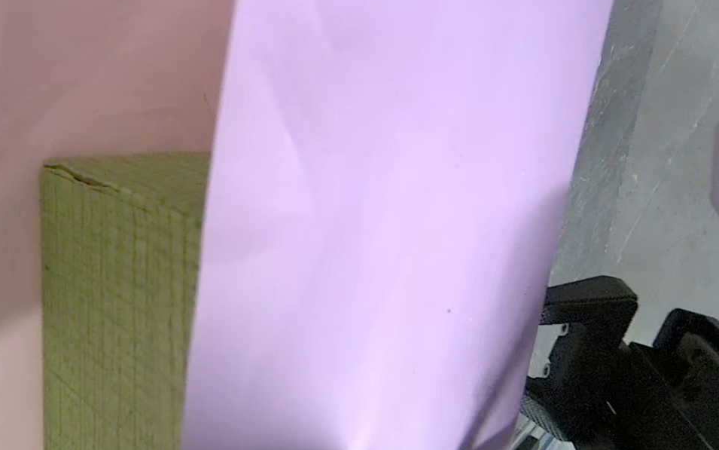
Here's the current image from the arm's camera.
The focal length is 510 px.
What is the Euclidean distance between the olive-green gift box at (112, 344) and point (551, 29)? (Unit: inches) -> 3.9 in
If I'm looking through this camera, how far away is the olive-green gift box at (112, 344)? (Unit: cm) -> 9.2 cm
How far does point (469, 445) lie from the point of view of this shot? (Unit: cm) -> 14.7 cm
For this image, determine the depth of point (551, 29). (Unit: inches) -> 4.0 in
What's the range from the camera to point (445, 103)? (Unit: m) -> 0.077 m
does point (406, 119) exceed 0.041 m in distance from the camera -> yes
